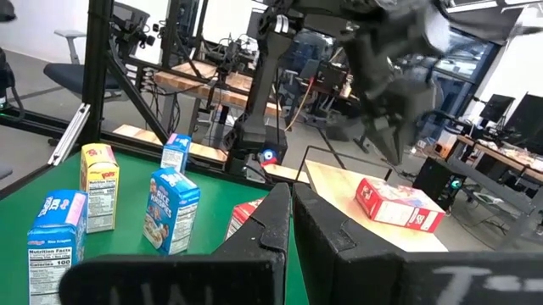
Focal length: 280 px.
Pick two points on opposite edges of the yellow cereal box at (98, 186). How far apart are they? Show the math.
Real size ≈ 13.8 cm
Edges: (96, 231), (101, 144)
Size in pixels = sqrt((101 - 96)^2 + (231 - 144)^2) = 87 px
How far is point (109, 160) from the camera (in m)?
0.412
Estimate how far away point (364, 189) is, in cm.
47.9
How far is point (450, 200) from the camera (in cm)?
314.2
